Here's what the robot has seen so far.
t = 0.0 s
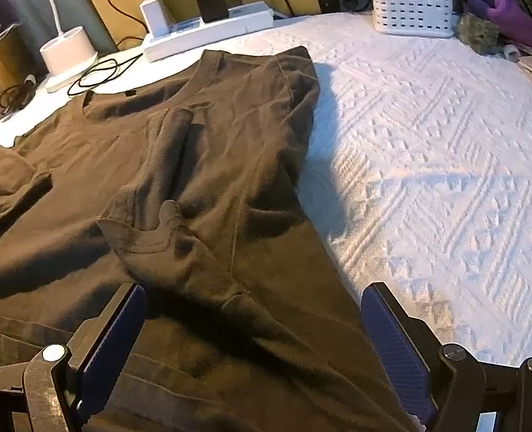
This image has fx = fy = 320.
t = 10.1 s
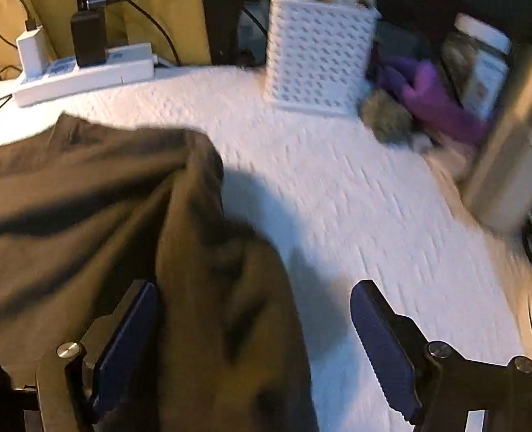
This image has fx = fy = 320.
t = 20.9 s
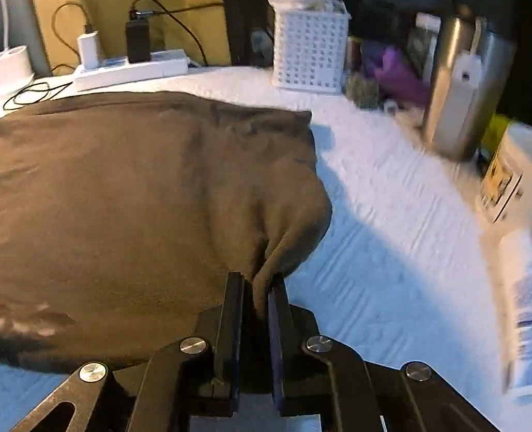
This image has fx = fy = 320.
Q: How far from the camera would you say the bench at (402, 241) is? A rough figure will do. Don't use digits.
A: two hundred twenty-one millimetres
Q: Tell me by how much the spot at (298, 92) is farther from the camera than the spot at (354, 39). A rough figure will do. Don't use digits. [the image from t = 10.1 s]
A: fifty millimetres
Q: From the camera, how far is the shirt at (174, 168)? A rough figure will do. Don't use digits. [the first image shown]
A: two hundred six millimetres
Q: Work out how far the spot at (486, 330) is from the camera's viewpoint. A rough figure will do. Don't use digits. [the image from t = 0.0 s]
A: one hundred seventeen millimetres
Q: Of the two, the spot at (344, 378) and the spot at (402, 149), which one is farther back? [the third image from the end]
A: the spot at (402, 149)
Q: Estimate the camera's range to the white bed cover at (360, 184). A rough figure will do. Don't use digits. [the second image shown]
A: two hundred forty-six millimetres
